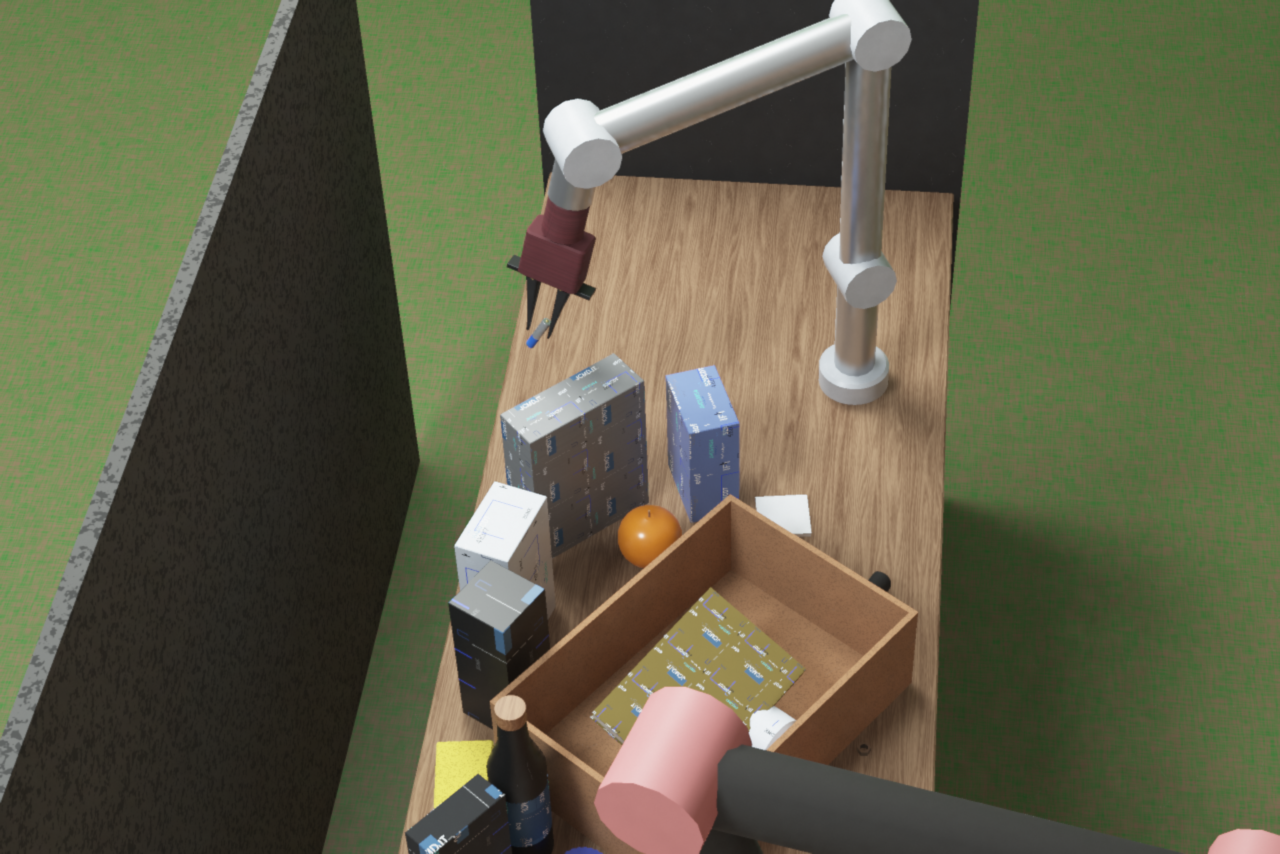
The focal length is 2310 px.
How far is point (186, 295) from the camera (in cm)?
235.8
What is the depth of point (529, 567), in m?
2.486
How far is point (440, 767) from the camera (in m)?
2.415
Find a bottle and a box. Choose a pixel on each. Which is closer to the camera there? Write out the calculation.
Bottle: pixel (521, 779), depth ≈ 226.2 cm
Box: pixel (581, 450), depth ≈ 257.3 cm
Comparison: 226.2 < 257.3
Closer to the camera: bottle
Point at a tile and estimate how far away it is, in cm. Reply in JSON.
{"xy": [787, 512], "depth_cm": 269.2}
